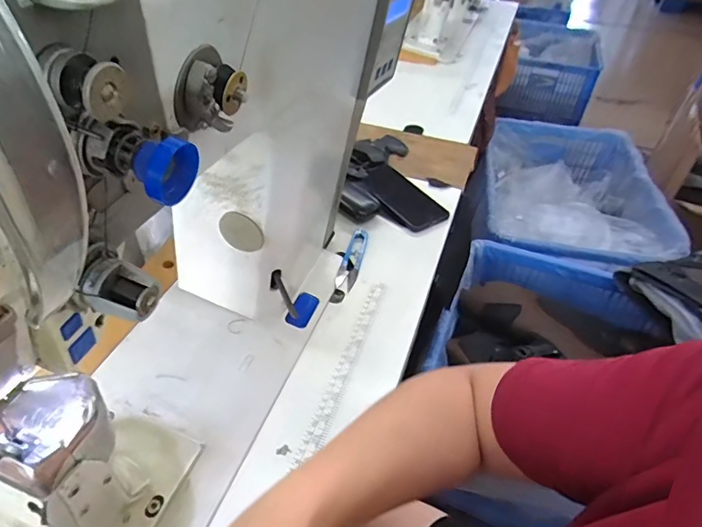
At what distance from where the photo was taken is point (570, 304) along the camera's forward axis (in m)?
0.962

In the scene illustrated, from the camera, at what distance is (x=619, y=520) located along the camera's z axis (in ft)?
0.795

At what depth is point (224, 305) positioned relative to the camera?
21.77 inches

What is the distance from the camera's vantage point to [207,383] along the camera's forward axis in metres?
0.490

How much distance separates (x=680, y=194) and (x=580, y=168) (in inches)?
12.08

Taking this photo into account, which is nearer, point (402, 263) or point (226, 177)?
point (226, 177)

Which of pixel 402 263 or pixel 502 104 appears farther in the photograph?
pixel 502 104

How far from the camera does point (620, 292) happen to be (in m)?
0.924

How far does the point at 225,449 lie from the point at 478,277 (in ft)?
2.270

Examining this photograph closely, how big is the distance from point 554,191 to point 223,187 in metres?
1.120

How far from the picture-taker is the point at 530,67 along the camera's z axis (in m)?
2.254

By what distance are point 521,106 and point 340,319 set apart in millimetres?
2060

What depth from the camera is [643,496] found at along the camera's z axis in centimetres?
23.6

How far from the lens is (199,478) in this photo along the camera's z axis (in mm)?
429

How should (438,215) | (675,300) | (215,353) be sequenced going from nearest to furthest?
(215,353) → (438,215) → (675,300)

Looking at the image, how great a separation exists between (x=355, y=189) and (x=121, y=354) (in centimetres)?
40.7

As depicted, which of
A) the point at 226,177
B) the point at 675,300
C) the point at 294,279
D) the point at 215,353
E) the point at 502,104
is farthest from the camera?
the point at 502,104

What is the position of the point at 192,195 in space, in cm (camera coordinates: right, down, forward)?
(-15.1, -6.5, 44.9)

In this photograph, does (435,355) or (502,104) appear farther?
(502,104)

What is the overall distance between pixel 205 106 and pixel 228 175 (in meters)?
0.212

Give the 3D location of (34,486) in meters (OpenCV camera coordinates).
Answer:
(-0.177, 0.125, 0.263)

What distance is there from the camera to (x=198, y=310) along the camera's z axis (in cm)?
54.7

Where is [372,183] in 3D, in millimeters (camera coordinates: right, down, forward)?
(35, -131, 766)
